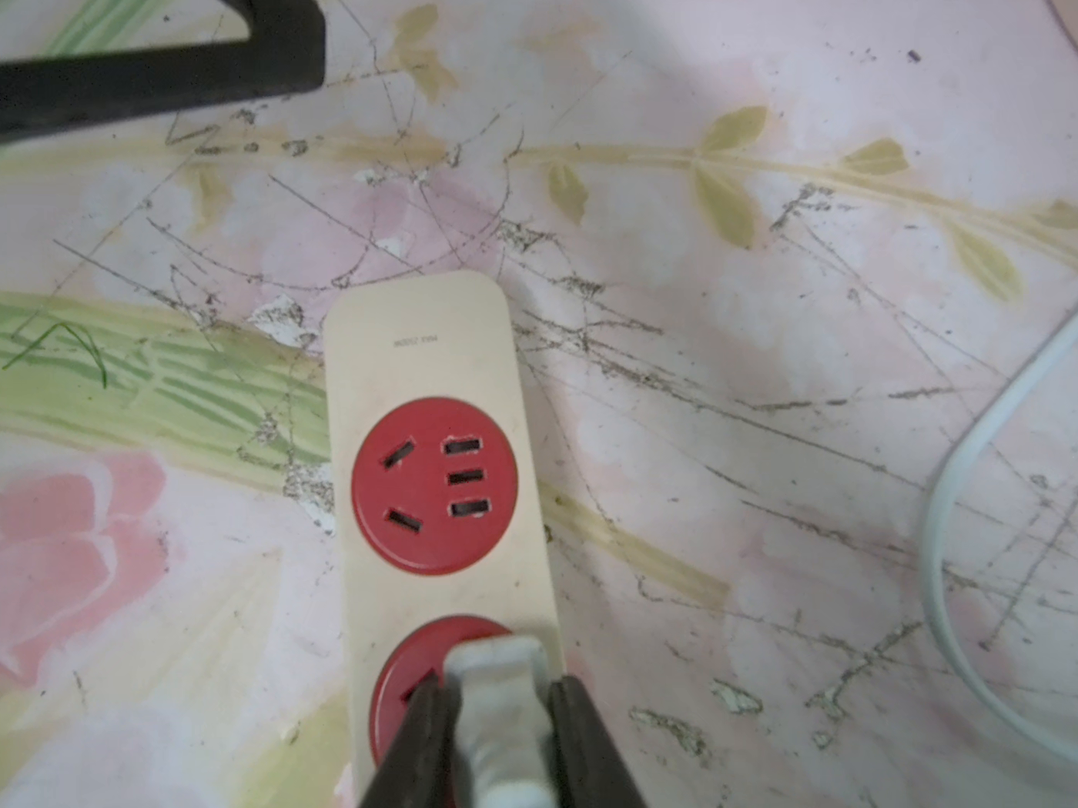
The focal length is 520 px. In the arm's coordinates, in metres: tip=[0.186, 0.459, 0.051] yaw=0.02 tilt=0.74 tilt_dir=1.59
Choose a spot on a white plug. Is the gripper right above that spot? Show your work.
White plug: pixel (503, 769)
Spot straight below the gripper: (495, 707)
Gap right in the picture ≈ 0.001 m
Gap up in the picture ≈ -0.002 m
Picture right, in the arm's axes = (cos(yaw), sin(yaw)) = (cos(0.02), sin(0.02)) = (1.000, 0.020)
Picture up, in the arm's axes = (-sin(yaw), cos(yaw)) = (-0.020, 1.000)
Move = gap right × picture right + gap up × picture up = 0.001 × (1.000, 0.020) + (-0.002) × (-0.020, 1.000) = (0.001, -0.002) m
New position = tip + move = (0.186, 0.459) + (0.001, -0.002) = (0.187, 0.457) m
Length of the move = √(0.001² + (-0.002)²) = 0.002 m
Lined up (within 0.02 m)? 0.002 < 0.02, so yes
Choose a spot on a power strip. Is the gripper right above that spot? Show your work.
Power strip: pixel (423, 347)
Spot straight below the gripper: (495, 707)
Gap right in the picture ≈ -0.018 m
Gap up in the picture ≈ 0.069 m
Picture right, in the arm's axes = (cos(yaw), sin(yaw)) = (cos(0.02), sin(0.02)) = (1.000, 0.020)
Picture up, in the arm's axes = (-sin(yaw), cos(yaw)) = (-0.020, 1.000)
Move = gap right × picture right + gap up × picture up = -0.018 × (1.000, 0.020) + 0.069 × (-0.020, 1.000) = (-0.019, 0.069) m
New position = tip + move = (0.186, 0.459) + (-0.019, 0.069) = (0.167, 0.528) m
Length of the move = √((-0.019)² + 0.069²) = 0.072 m
Lined up (within 0.02 m)? 0.072 ≥ 0.02, so no
